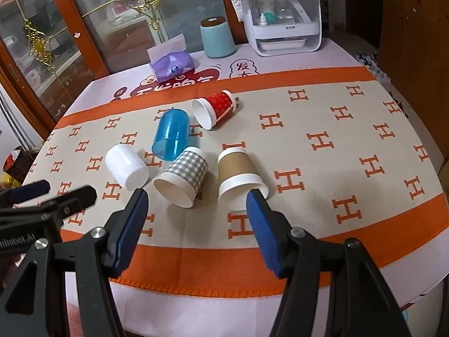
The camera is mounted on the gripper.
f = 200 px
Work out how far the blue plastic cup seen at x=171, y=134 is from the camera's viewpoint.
382 mm
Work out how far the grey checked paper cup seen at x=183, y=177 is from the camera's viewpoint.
302 mm
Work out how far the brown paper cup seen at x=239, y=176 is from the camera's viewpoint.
273 mm
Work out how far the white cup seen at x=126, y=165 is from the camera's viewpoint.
362 mm
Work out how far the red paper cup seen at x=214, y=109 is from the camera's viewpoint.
410 mm
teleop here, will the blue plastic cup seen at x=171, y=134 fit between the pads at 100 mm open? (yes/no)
yes
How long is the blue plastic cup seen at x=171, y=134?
114 mm
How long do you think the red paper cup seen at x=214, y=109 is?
98 mm
